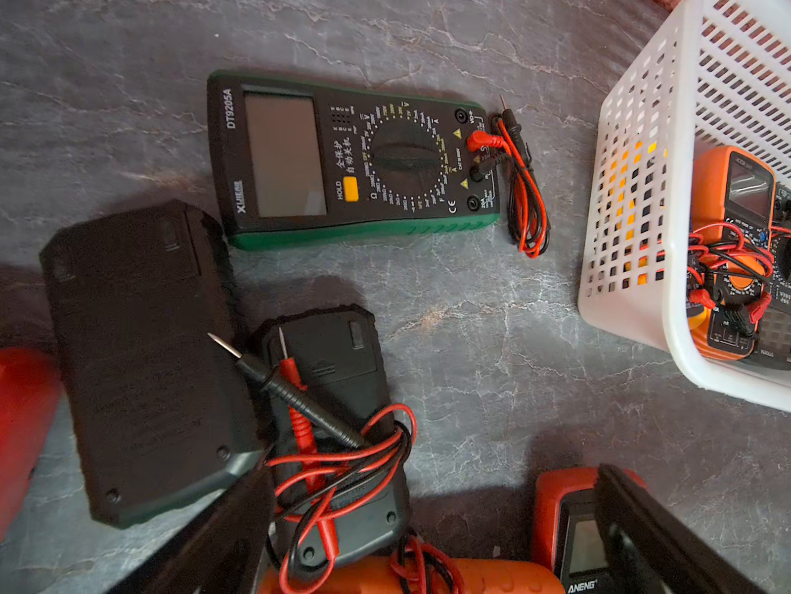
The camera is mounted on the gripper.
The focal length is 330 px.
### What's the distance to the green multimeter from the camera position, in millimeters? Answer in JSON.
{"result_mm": 187}

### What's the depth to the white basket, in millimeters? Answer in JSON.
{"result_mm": 273}

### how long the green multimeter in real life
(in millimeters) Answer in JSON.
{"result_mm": 148}

